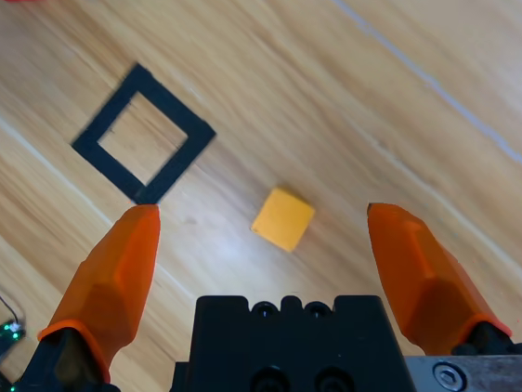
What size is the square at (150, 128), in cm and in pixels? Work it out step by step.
Physical size ≈ 10.0 cm
Endpoints: (108, 177), (177, 98)
Apparent size = √((177 - 108)² + (177 - 98)²) = 105 px
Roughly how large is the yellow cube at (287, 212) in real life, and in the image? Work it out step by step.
Physical size ≈ 4.3 cm
Endpoints: (271, 241), (296, 197)
Apparent size = √((296 - 271)² + (241 - 197)²) = 51 px
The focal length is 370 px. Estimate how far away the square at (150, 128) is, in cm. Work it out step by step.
Distance = focal length · physical size / apparent size = 370 · 10.0 / 105 = 35.2 cm
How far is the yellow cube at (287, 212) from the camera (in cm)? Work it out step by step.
Distance = focal length · physical size / apparent size = 370 · 4.3 / 51 = 31.2 cm
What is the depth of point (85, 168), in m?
0.350
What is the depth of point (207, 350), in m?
0.070
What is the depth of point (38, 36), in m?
0.347
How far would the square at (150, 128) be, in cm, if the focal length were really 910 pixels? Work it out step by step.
Distance = focal length · physical size / apparent size = 910 · 10.0 / 105 = 86.7 cm
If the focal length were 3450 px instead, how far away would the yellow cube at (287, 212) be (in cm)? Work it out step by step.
Distance = focal length · physical size / apparent size = 3450 · 4.3 / 51 = 290.9 cm
